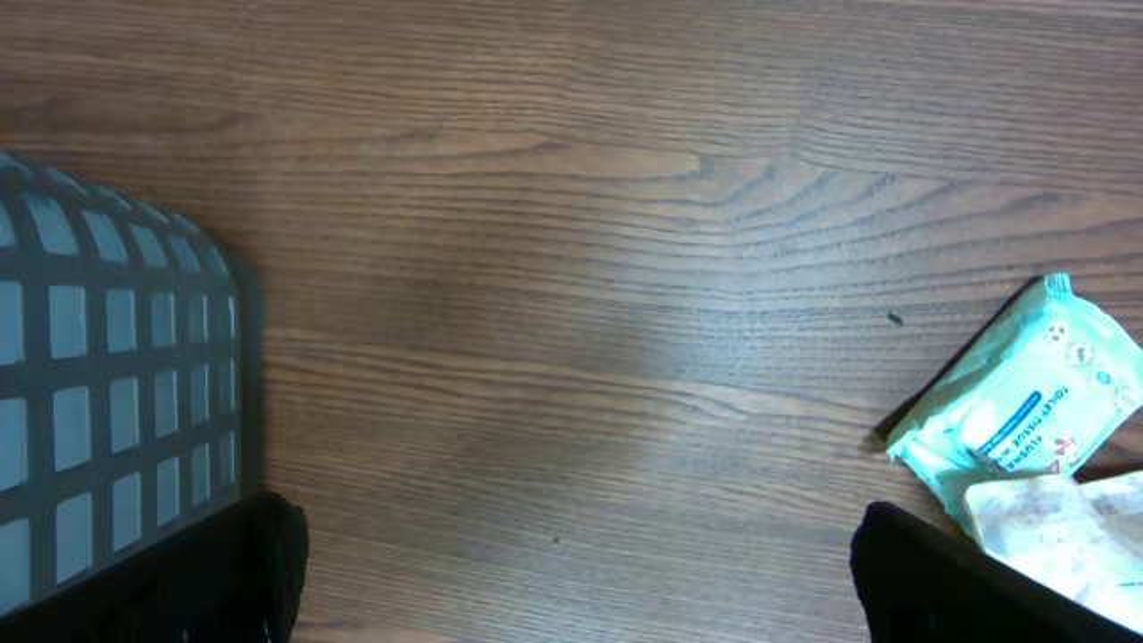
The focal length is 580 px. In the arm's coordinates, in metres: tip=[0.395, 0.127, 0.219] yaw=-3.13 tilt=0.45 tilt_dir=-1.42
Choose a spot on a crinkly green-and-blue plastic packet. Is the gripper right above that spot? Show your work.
Crinkly green-and-blue plastic packet: at (1013, 418)
Where the gripper would land: (598, 381)
Error right in the picture ≈ 0.202 m
Error up in the picture ≈ -0.012 m
Picture right, in the arm's axes = (cos(yaw), sin(yaw)) = (cos(-3.13), sin(-3.13)) = (-1.000, -0.012)
Picture up, in the arm's axes = (-sin(yaw), cos(yaw)) = (0.012, -1.000)
Move = error right * picture right + error up * picture up = 0.202 * (-1.000, -0.012) + (-0.012) * (0.012, -1.000) = (-0.202, 0.010) m
Goal = tip + move = (0.395, 0.127) + (-0.202, 0.010) = (0.193, 0.137) m
Distance to move = sqrt((-0.202)^2 + 0.010^2) = 0.202 m
Lined up (within 0.02 m)? 0.202 >= 0.02, so no
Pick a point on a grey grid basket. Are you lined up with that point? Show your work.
Grey grid basket: at (120, 288)
Where the gripper would land: (598, 381)
Error right in the picture ≈ -0.174 m
Error up in the picture ≈ 0.044 m
Picture right, in the arm's axes = (cos(yaw), sin(yaw)) = (cos(-3.13), sin(-3.13)) = (-1.000, -0.012)
Picture up, in the arm's axes = (-sin(yaw), cos(yaw)) = (0.012, -1.000)
Move = error right * picture right + error up * picture up = -0.174 * (-1.000, -0.012) + 0.044 * (0.012, -1.000) = (0.175, -0.042) m
Goal = tip + move = (0.395, 0.127) + (0.175, -0.042) = (0.570, 0.085) m
Distance to move = sqrt(0.175^2 + (-0.042)^2) = 0.180 m
Lined up (within 0.02 m)? 0.180 >= 0.02, so no
